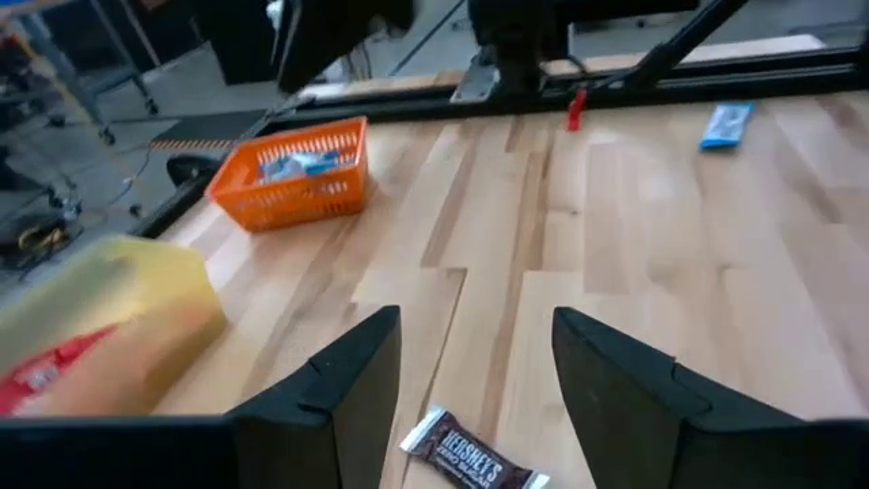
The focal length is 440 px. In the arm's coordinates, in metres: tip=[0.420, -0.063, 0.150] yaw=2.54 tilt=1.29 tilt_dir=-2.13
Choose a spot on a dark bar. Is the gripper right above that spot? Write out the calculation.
Dark bar: pixel (473, 455)
Spot straight below the gripper: below the image
Offset right in the image ≈ -0.014 m
Offset up in the image ≈ 0.042 m
Image right, in the arm's axes = (cos(yaw), sin(yaw)) = (cos(2.54), sin(2.54)) = (-0.824, 0.566)
Image up, in the arm's axes = (-sin(yaw), cos(yaw)) = (-0.566, -0.824)
Move = offset right · image right + offset up · image up = -0.014 · (-0.824, 0.566) + 0.042 · (-0.566, -0.824) = (-0.012, -0.043) m
Target = tip + move = (0.420, -0.063) + (-0.012, -0.043) = (0.408, -0.106) m
Distance to move = √((-0.012)² + (-0.043)²) = 0.045 m
Lined up (within 0.02 m)? 0.045 ≥ 0.02, so no
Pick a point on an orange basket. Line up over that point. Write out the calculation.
Orange basket: pixel (295, 171)
Spot straight below the gripper: below the image
Offset right in the image ≈ -0.170 m
Offset up in the image ≈ 0.318 m
Image right, in the arm's axes = (cos(yaw), sin(yaw)) = (cos(2.54), sin(2.54)) = (-0.824, 0.566)
Image up, in the arm's axes = (-sin(yaw), cos(yaw)) = (-0.566, -0.824)
Move = offset right · image right + offset up · image up = -0.170 · (-0.824, 0.566) + 0.318 · (-0.566, -0.824) = (-0.040, -0.358) m
Target = tip + move = (0.420, -0.063) + (-0.040, -0.358) = (0.380, -0.421) m
Distance to move = √((-0.040)² + (-0.358)²) = 0.360 m
Lined up already (within 0.02 m)? 0.360 ≥ 0.02, so no
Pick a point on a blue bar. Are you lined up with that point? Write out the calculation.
Blue bar: pixel (725, 122)
Spot straight below the gripper: below the image
Offset right in the image ≈ 0.254 m
Offset up in the image ≈ 0.340 m
Image right, in the arm's axes = (cos(yaw), sin(yaw)) = (cos(2.54), sin(2.54)) = (-0.824, 0.566)
Image up, in the arm's axes = (-sin(yaw), cos(yaw)) = (-0.566, -0.824)
Move = offset right · image right + offset up · image up = 0.254 · (-0.824, 0.566) + 0.340 · (-0.566, -0.824) = (-0.402, -0.136) m
Target = tip + move = (0.420, -0.063) + (-0.402, -0.136) = (0.018, -0.199) m
Distance to move = √((-0.402)² + (-0.136)²) = 0.424 m
Lined up (within 0.02 m)? 0.424 ≥ 0.02, so no
